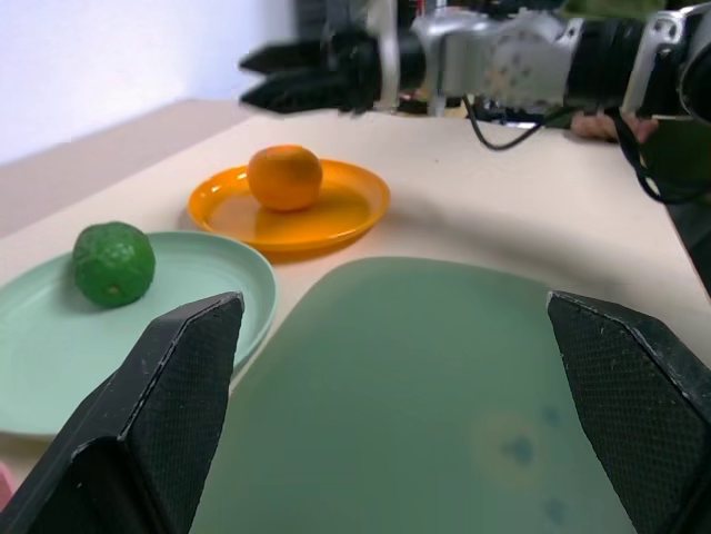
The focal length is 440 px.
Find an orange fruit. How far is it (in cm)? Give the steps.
Position in the image: (286, 175)
Opposite edges: (247, 178), (322, 178)
Apparent size = 322 - 247 = 75 px
True size ~ 7.2 cm
Distance = focal length * true size / apparent size = 440 * 7.2 / 75 = 42.2 cm
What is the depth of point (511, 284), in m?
0.331
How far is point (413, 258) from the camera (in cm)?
36.5
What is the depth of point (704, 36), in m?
0.249
